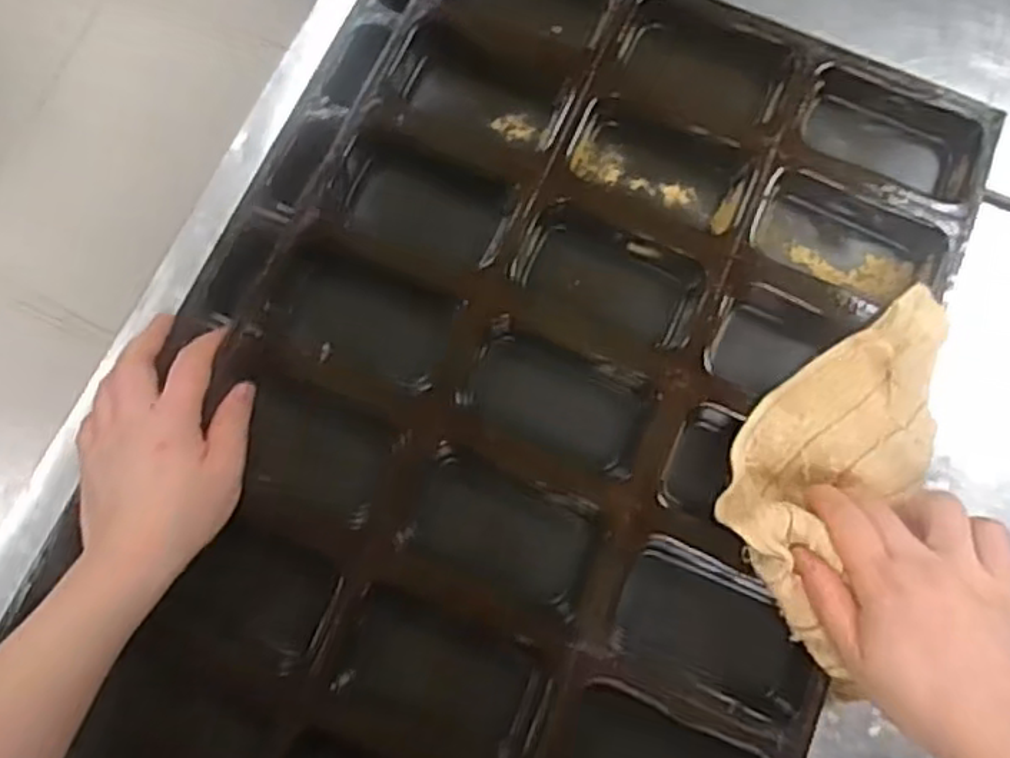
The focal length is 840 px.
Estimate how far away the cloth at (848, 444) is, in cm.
48.5
